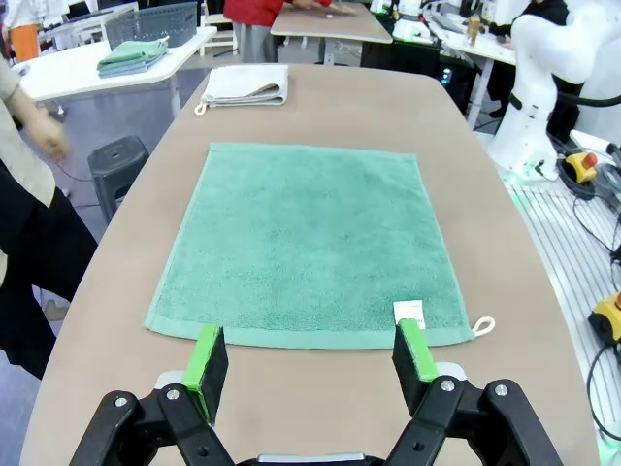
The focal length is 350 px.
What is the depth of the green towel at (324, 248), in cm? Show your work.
Real span ≈ 33.7 cm
Edge pixels: (175, 242), (446, 253)
Span in the image = √((446 - 175)² + (253 - 242)²) = 271 px
Distance = focal length · real span / span in the image = 350 · 33.7 / 271 = 43.5 cm
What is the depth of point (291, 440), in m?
0.27
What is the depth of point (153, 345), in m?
0.32
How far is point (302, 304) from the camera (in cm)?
36.1
